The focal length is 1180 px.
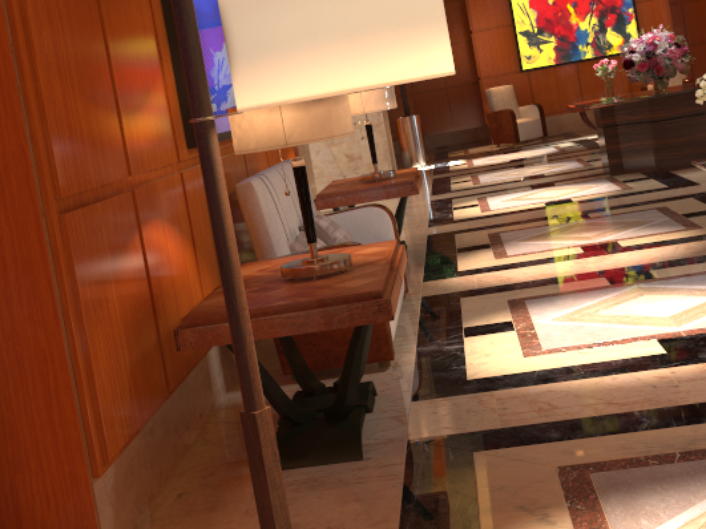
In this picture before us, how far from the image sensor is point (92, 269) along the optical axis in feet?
11.9

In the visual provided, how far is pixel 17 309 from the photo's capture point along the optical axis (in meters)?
3.40

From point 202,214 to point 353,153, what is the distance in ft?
34.1

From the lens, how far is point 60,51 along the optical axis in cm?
359

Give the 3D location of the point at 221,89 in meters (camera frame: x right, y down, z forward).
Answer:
(-0.67, -0.88, 5.89)

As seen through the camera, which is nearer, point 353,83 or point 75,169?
point 353,83

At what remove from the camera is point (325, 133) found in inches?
163

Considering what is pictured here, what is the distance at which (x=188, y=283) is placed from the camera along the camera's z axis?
482 cm

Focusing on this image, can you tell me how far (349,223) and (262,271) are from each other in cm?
225

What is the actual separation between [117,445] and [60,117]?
1.02 m

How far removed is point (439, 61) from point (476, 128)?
21033 mm

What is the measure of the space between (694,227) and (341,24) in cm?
684

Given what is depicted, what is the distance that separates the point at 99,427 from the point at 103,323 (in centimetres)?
33

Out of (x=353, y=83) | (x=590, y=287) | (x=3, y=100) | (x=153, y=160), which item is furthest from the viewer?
(x=590, y=287)

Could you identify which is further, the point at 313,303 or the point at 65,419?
the point at 313,303

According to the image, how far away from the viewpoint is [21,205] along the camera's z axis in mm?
3353

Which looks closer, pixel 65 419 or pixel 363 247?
pixel 65 419

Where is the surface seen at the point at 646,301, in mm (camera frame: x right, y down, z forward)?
(1428, 170, 5926)

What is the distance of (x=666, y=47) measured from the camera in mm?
11733

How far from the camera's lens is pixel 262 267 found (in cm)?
485

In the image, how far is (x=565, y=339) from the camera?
540cm

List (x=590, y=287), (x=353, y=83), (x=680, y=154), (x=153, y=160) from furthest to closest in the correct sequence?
(x=680, y=154) > (x=590, y=287) > (x=153, y=160) > (x=353, y=83)

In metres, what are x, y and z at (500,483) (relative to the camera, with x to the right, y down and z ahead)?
(0.44, 0.66, 3.70)
